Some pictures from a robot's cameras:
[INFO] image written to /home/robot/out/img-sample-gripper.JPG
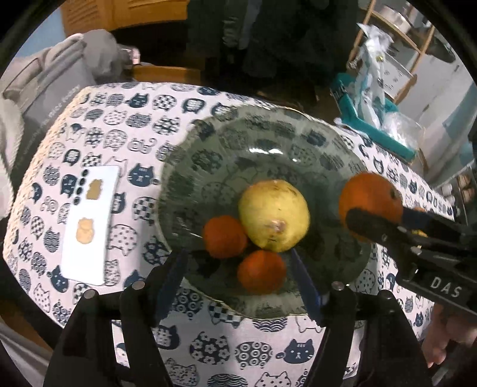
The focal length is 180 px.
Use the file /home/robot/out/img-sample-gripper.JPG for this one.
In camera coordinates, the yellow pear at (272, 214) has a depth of 5.8 in.
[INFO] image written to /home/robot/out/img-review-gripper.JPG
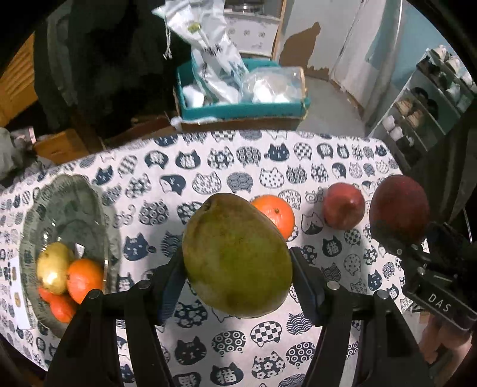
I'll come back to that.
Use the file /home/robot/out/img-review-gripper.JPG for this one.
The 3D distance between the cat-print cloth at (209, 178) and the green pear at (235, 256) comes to 8.1 in.
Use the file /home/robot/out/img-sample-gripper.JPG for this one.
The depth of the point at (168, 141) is 9.5 in.
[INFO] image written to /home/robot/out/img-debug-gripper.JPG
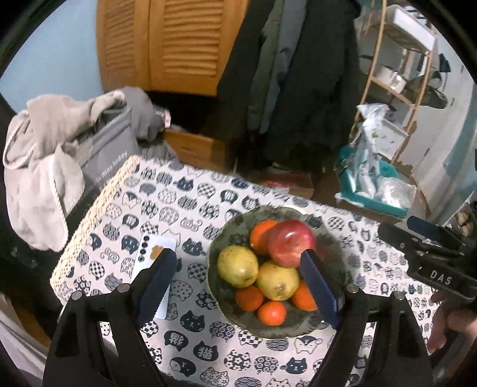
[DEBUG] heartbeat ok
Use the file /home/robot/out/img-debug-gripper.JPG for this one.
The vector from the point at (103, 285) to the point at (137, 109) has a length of 24.0 in.
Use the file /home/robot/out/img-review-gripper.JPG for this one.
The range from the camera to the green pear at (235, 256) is 3.0 in.
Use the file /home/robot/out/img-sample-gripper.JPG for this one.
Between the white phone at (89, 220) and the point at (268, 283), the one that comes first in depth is the point at (268, 283).
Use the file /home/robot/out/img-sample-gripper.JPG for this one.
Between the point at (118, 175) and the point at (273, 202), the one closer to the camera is the point at (273, 202).
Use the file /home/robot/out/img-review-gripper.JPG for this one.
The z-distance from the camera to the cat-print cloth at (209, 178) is 10.6 in.
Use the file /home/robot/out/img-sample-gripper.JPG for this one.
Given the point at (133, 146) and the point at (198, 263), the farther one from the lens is the point at (133, 146).
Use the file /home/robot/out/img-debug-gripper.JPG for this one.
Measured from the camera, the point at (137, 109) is 21.9 in away.
